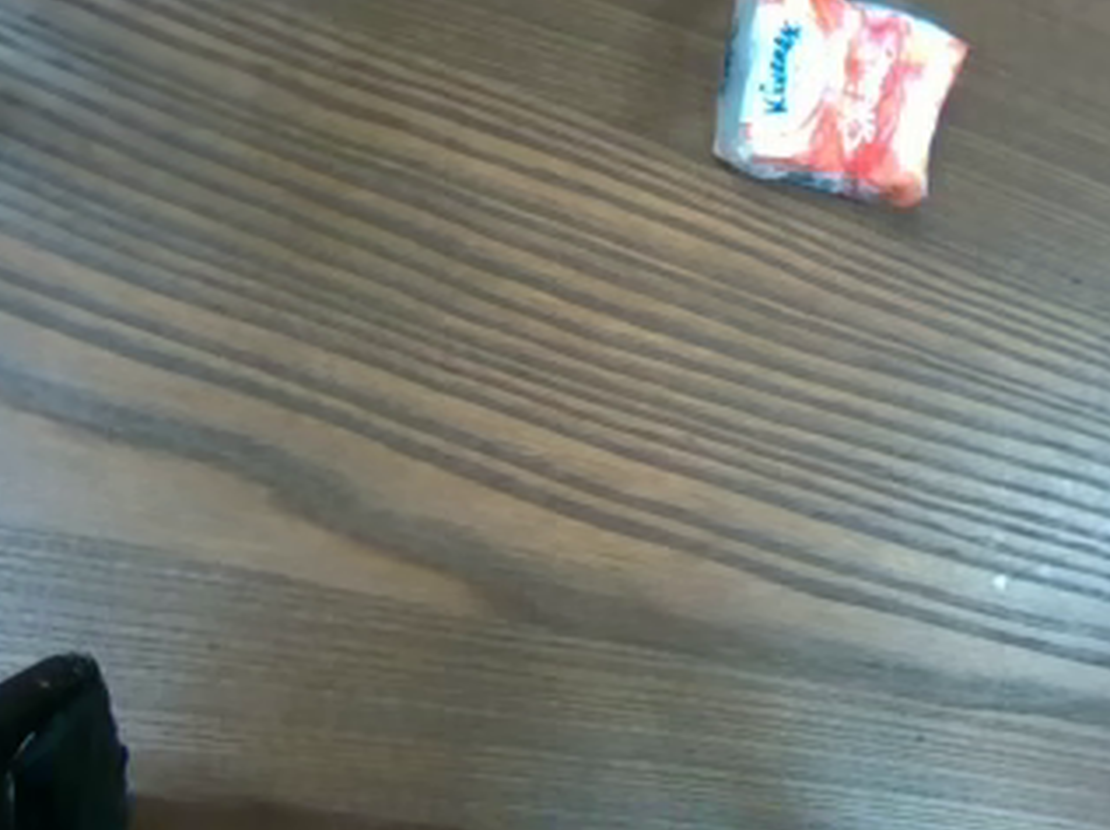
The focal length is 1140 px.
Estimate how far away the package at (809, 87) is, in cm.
34.7
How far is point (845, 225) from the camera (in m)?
0.369
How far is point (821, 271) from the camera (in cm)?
36.6
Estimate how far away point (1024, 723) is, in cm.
39.0
